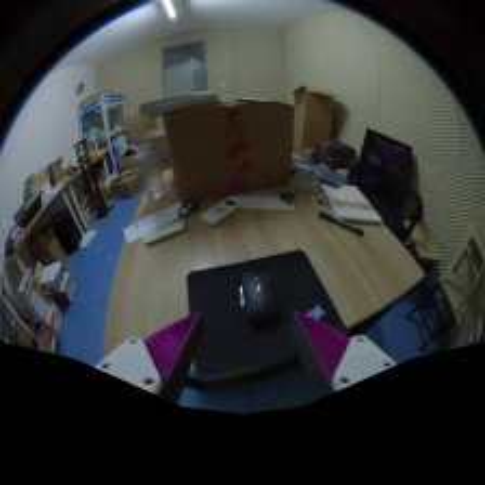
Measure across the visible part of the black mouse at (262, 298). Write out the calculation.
Physical size ≈ 5.7 cm
Edges: (241, 298), (276, 298)
Size in pixels = 276 - 241 = 35 px
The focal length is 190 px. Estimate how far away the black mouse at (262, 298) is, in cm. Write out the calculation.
Distance from the camera = focal length · physical size / size in pixels = 190 · 5.7 / 35 = 30.9 cm
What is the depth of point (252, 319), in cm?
28.0
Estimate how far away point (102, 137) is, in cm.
211.7
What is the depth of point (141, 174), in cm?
56.8
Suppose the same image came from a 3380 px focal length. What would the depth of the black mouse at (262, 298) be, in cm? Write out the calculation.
Distance from the camera = focal length · physical size / size in pixels = 3380 · 5.7 / 35 = 550.5 cm
